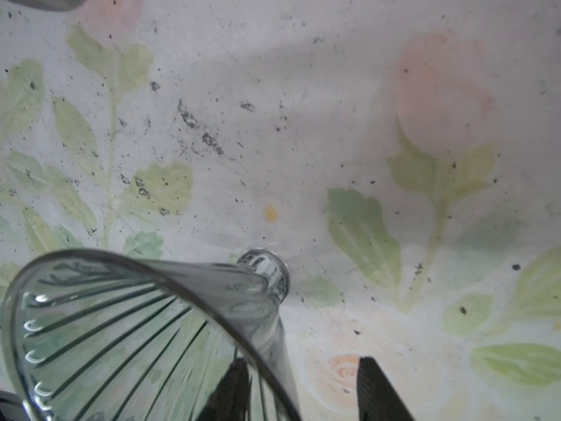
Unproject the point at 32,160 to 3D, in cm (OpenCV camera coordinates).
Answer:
(-15.7, -3.0, 20.1)

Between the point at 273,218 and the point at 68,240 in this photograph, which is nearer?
the point at 273,218

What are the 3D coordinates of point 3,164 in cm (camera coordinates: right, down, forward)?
(-18.5, -3.0, 21.4)

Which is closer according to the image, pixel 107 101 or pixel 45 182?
pixel 107 101

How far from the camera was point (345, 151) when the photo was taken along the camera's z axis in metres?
0.126

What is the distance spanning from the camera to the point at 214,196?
15.9 cm

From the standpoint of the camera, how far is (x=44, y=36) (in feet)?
0.548

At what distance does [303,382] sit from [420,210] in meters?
0.120

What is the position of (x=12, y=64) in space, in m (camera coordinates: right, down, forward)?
(-0.153, -0.079, 0.181)

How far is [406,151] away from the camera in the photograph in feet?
0.384

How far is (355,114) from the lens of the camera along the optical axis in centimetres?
12.0

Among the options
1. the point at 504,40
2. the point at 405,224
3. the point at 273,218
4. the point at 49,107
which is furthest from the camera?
the point at 49,107

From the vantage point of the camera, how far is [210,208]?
0.163m

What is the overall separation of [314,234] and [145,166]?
0.330 feet

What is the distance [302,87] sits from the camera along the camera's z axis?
125 mm

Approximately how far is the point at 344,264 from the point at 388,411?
78 mm

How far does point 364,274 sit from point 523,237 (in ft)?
0.220

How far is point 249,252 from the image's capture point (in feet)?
0.531

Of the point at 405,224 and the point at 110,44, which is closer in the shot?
the point at 405,224

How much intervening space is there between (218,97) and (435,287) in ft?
0.427

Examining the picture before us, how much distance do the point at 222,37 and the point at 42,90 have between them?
0.120 m

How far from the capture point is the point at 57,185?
0.659 ft

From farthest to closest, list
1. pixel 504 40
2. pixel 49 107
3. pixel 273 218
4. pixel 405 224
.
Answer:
1. pixel 49 107
2. pixel 273 218
3. pixel 405 224
4. pixel 504 40
